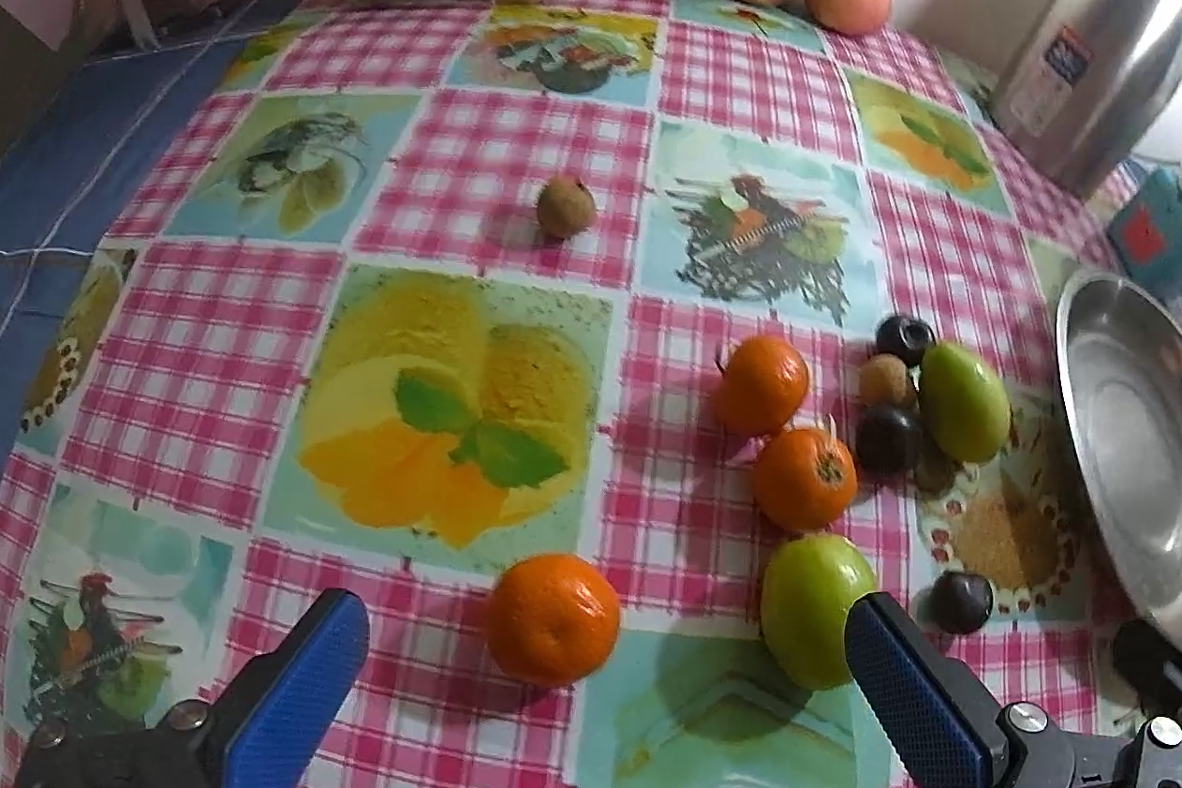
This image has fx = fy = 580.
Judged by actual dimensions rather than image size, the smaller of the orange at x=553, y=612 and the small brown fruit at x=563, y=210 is the small brown fruit.
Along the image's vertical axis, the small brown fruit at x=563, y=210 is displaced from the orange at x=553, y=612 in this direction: up.
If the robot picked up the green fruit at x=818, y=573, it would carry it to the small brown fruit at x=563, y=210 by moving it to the left in the frame.
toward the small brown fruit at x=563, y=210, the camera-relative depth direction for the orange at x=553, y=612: farther
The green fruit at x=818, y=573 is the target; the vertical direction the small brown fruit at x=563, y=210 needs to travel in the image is down.
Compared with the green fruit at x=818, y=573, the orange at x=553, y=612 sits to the left in the photo.
